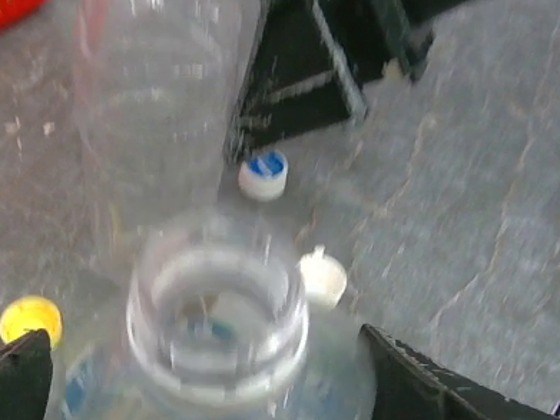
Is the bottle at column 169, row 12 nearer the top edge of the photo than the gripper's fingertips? Yep.
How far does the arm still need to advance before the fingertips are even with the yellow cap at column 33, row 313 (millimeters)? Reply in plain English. The axial distance from the jaws to the yellow cap at column 33, row 313 is 91 mm.
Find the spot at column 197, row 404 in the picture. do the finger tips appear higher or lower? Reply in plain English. In the picture, the finger tips appear higher than the spot at column 197, row 404.
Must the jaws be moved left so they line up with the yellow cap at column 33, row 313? Yep
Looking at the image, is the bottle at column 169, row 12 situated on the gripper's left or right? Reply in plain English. The side of the gripper that the bottle at column 169, row 12 is on is the left.
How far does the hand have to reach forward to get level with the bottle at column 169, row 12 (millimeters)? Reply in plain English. In the pointing direction, the distance still to close between the jaws and the bottle at column 169, row 12 is 103 mm.
